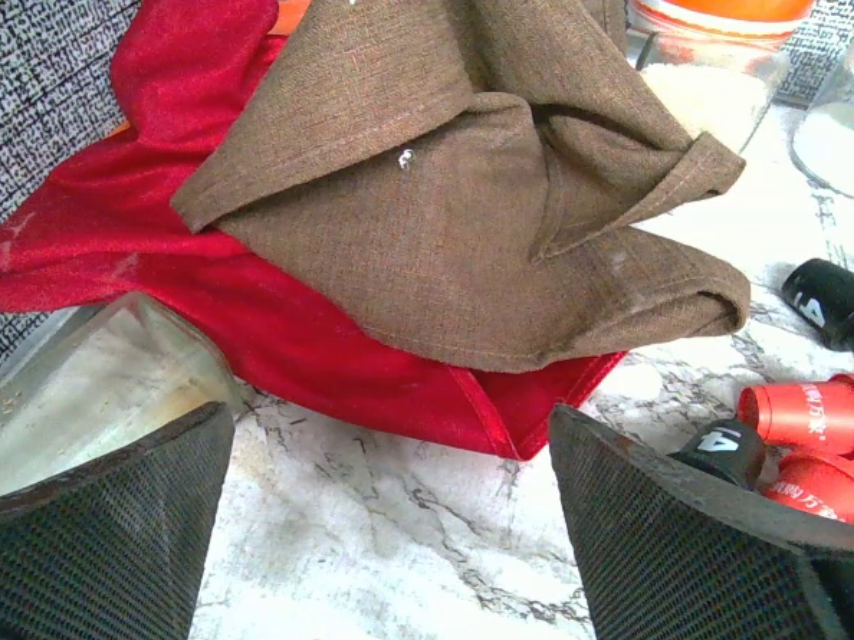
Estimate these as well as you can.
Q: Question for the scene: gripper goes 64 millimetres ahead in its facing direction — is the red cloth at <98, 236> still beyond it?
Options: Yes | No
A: Yes
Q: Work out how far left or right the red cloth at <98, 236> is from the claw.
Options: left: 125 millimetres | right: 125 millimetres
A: left: 125 millimetres
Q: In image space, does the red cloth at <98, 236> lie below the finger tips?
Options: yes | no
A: no
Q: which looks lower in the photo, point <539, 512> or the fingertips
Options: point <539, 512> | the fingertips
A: point <539, 512>
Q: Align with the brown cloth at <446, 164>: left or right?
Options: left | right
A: right
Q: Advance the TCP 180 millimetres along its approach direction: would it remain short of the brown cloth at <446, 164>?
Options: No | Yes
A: No
